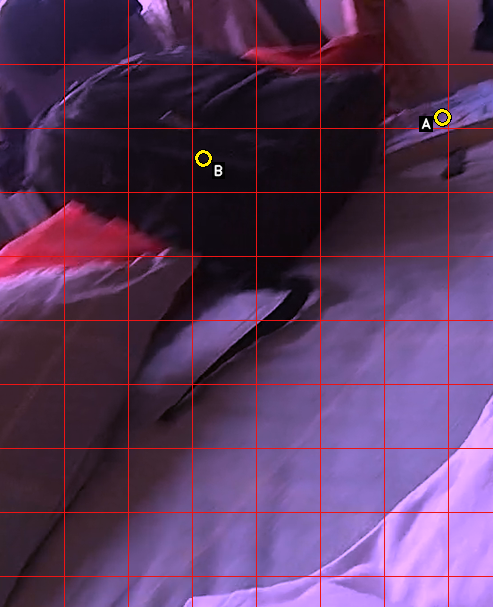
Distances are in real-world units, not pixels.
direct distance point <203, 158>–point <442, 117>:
455 millimetres.
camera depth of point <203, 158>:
694 millimetres.
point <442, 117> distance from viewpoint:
968 millimetres.
